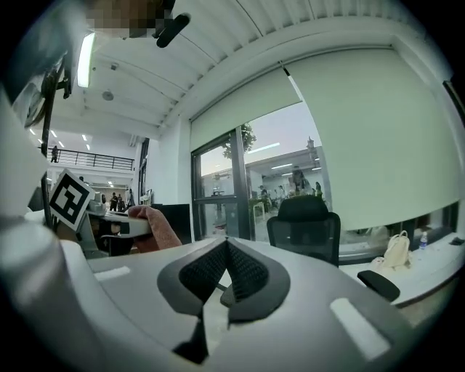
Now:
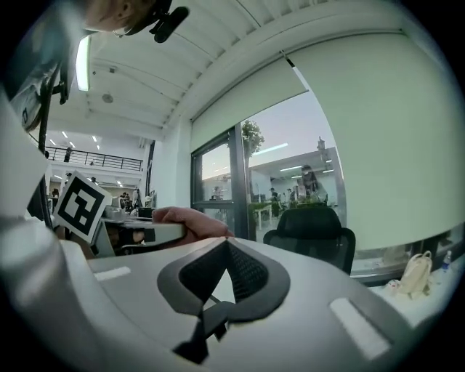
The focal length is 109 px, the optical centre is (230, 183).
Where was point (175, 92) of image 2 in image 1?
[175, 92]
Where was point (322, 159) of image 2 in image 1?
[311, 157]
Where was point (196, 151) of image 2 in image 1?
[196, 150]
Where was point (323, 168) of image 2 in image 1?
[312, 166]
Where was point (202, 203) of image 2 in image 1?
[203, 200]
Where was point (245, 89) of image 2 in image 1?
[245, 94]
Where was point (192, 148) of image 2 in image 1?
[192, 147]
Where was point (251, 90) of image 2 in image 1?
[251, 96]
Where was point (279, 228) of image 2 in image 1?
[278, 214]
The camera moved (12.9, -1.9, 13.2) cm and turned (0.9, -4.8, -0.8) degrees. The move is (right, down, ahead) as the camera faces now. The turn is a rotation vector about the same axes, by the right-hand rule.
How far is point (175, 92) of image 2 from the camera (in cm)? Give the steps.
In image 1: (175, 92)
Lens distortion: too large to triangulate
Estimated depth ≈ 148.3 cm
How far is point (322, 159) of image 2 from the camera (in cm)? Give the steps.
In image 1: (311, 157)
Lens distortion: too large to triangulate
Estimated depth ≈ 64.2 cm
